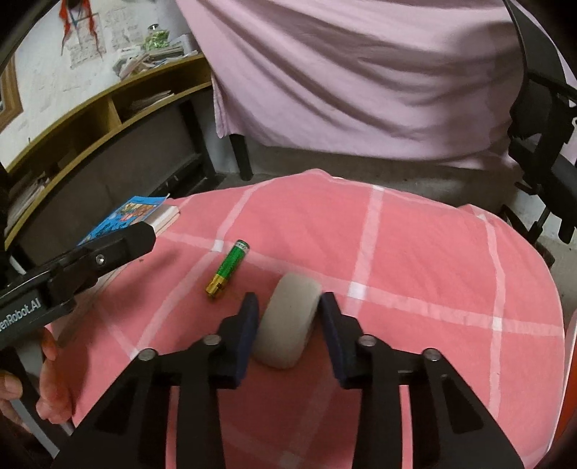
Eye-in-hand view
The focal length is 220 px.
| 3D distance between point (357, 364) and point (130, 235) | 12.2cm. |
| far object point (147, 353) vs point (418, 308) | Point (418, 308). |
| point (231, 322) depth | 9.0cm. |
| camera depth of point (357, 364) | 6.7cm. |
